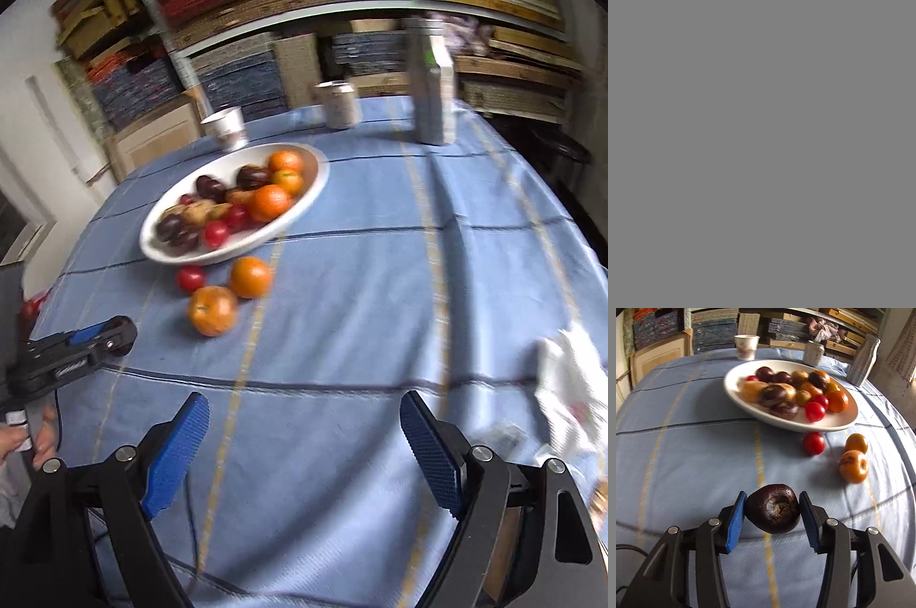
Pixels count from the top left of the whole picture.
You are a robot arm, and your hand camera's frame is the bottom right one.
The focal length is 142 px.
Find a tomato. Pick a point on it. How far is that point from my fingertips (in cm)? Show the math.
Where the fingertips would meet: pixel (772, 497), depth ≈ 13.1 cm
Tomato: pixel (813, 443), depth ≈ 17.1 cm
Ahead = object depth − fingertip depth = 17.1 − 13.1 = 4.0 cm
Right of the fingertips ≈ 5.1 cm
Down from the fingertips ≈ -5.5 cm
Straight-line distance = √(ahead² + right² + down²) = √(4.0² + 5.1² + (-5.5)²) = 8.5 cm
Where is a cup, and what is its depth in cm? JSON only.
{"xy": [746, 346], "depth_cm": 31.8}
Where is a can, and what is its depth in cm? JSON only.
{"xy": [813, 352], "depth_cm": 35.7}
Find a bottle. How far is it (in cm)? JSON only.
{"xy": [863, 362], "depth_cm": 31.1}
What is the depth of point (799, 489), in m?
0.161
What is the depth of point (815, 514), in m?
0.086
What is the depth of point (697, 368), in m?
0.315
